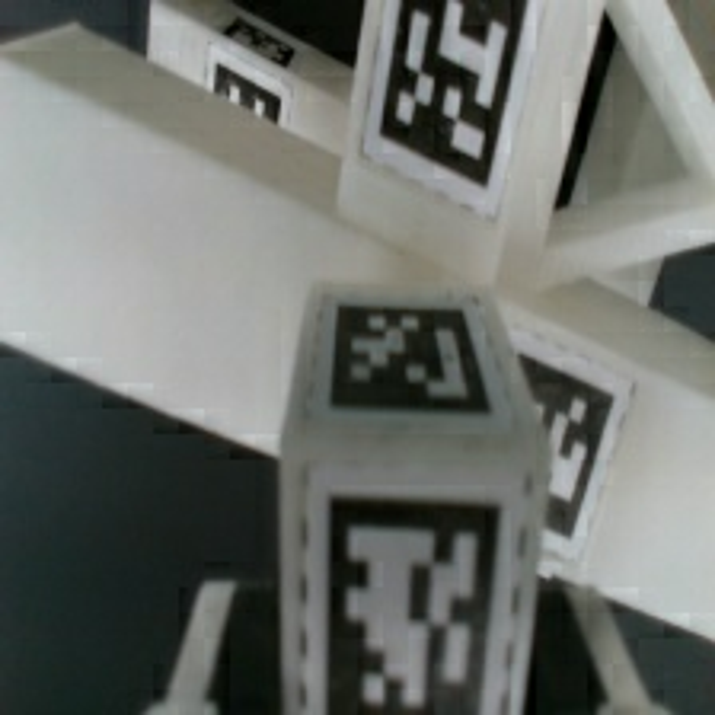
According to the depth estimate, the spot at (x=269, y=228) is 3.7 inches from the camera.
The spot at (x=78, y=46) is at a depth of 4.1 inches.
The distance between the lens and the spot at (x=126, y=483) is 8.6 inches.
